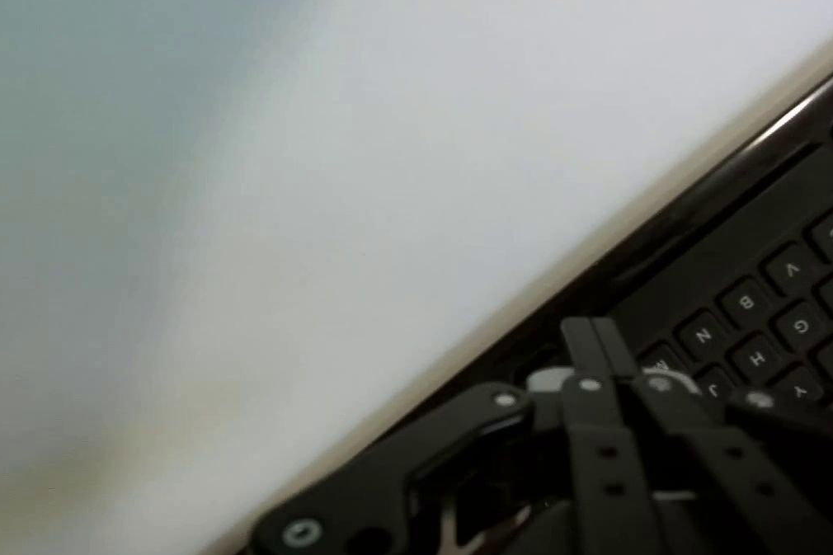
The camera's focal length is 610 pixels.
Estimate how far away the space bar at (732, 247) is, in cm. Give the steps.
Physical size: about 1.6 cm
Edges: (717, 228), (745, 263)
Size in pixels = sqrt((745 - 717)^2 + (263 - 228)^2) = 45 px
Distance = focal length * physical size / size in pixels = 610 * 1.6 / 45 = 21.7 cm
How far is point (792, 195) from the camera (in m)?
0.21
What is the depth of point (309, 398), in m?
0.23
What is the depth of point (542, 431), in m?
0.12
